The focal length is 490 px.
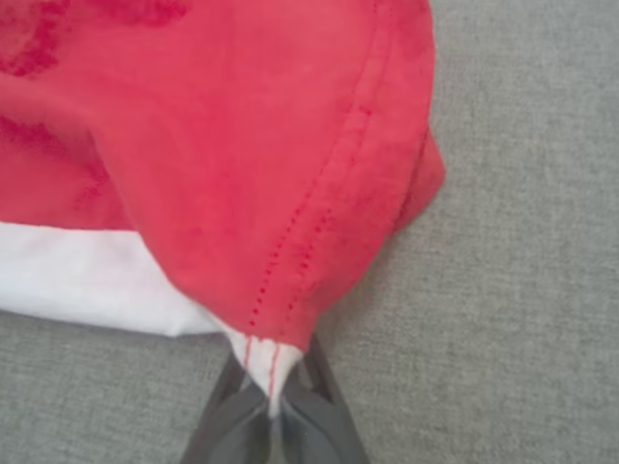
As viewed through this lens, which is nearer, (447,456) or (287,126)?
(447,456)

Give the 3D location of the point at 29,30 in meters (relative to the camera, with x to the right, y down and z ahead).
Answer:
(-0.096, -0.069, 0.174)

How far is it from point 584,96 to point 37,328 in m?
0.170

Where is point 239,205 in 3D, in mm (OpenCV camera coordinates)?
(-17, -6, 123)

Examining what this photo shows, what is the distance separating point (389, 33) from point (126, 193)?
0.086 m

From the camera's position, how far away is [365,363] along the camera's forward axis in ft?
0.359

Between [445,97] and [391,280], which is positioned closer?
[391,280]

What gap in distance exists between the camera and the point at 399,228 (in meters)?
0.129

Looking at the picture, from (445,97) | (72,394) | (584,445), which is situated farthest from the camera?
(445,97)

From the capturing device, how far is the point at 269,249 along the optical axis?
0.111 meters

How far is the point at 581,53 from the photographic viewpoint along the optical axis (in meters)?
0.163

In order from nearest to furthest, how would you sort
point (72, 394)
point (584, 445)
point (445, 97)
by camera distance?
point (584, 445), point (72, 394), point (445, 97)

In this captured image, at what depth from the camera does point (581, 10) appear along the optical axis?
0.178 meters

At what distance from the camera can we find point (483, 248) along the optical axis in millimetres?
123

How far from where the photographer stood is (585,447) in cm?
9.4

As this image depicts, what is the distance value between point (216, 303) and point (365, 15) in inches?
3.91

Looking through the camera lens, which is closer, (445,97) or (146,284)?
(146,284)

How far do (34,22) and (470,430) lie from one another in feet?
0.621

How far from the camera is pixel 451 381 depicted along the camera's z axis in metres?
0.105

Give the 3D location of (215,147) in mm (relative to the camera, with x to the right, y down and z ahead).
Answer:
(-26, -23, 139)

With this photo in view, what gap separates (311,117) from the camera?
13.1 cm

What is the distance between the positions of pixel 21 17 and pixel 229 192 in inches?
4.37
